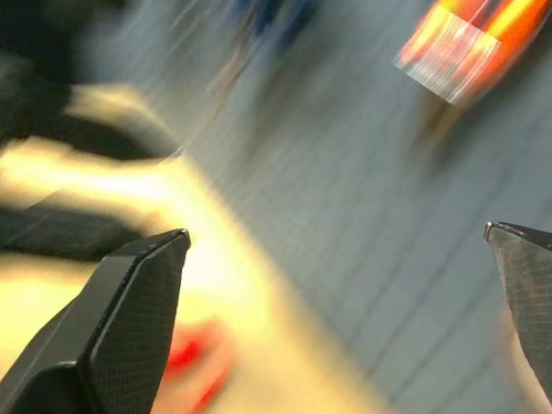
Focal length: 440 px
Depth ordering question: point (545, 314) in front of point (218, 406) relative to the camera? Yes or no?
yes
Need depth of point (382, 150) from the camera.
I'd say 293 mm.
Next, the distance between point (339, 96) and point (545, 314).
approx 254 mm
Find the real distance, not the image one, between point (288, 247) and point (382, 150).
I get 139 mm.
I'm checking: point (131, 329) further than 41 mm from the camera? Yes or no?
yes
How far is point (339, 96) from where the picture was taken?
The depth is 313 mm.
